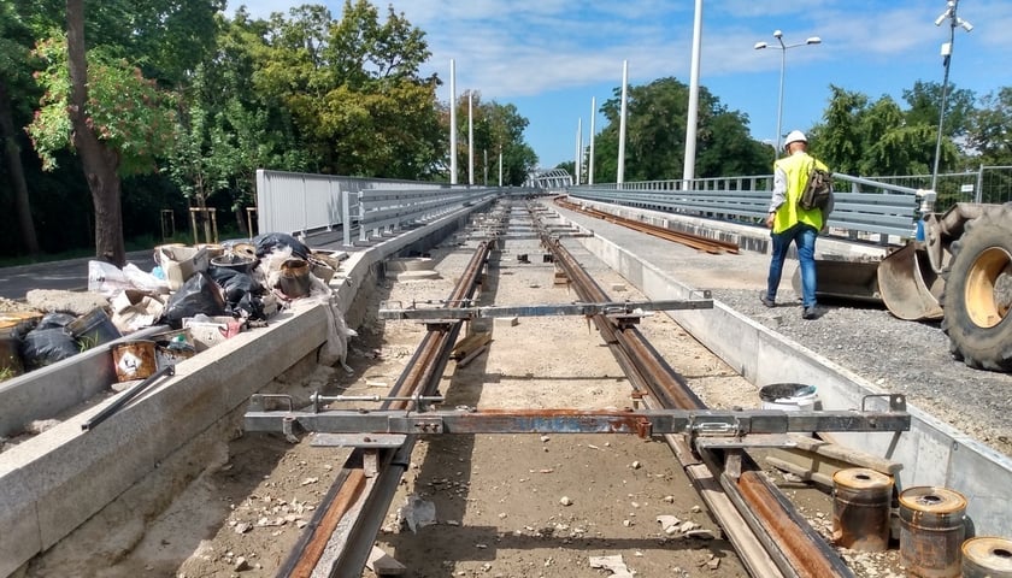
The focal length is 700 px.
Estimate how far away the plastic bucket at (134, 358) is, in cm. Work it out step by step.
Endpoints: (112, 361), (156, 361)
Physical span ~ 31.2 cm
Apparent span = 156 - 112 = 44 px
Depth = focal length * physical span / apparent span = 700 * 31.2 / 44 = 496.4 cm
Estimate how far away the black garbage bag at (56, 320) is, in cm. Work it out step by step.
Endpoints: (38, 321), (76, 318)
Physical span ~ 30.4 cm
Apparent span = sqrt((76 - 38)**2 + (321 - 318)**2) = 38 px
Depth = focal length * physical span / apparent span = 700 * 30.4 / 38 = 560.0 cm
